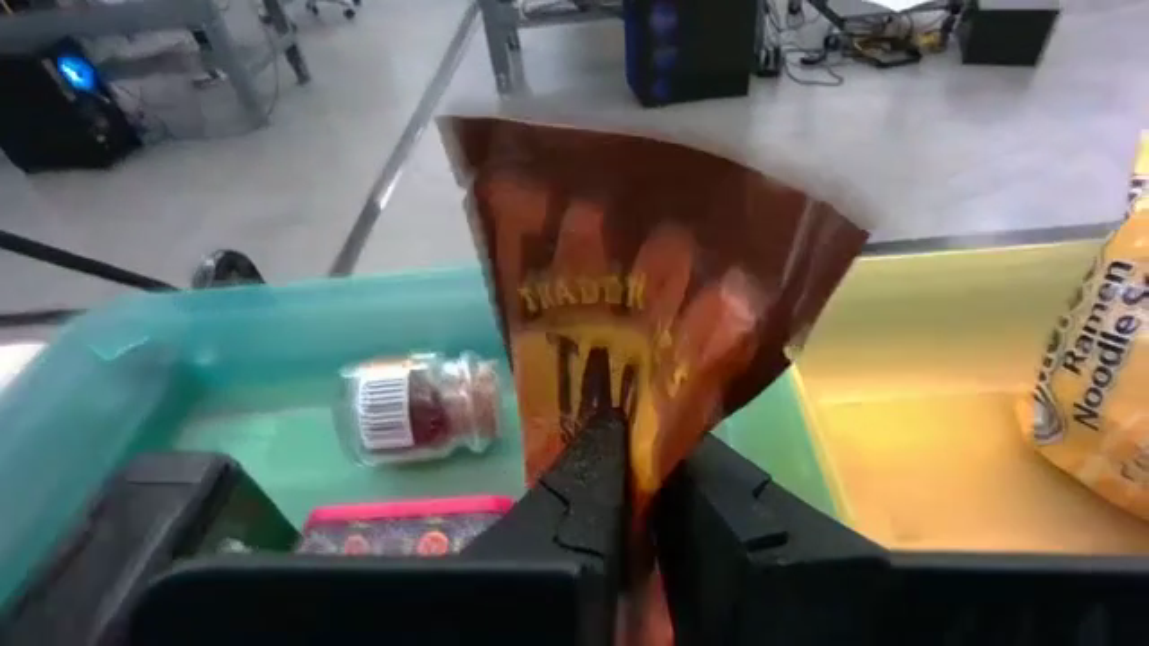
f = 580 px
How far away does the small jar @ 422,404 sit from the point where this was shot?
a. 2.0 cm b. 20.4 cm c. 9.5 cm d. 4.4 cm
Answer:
b
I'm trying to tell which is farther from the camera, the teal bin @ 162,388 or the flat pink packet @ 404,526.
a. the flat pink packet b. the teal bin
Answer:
b
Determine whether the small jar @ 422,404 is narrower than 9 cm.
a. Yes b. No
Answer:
a
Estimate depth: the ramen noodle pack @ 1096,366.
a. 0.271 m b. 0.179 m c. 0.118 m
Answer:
b
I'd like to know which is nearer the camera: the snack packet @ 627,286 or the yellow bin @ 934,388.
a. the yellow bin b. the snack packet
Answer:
b
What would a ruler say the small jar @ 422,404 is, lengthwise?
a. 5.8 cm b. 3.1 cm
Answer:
a
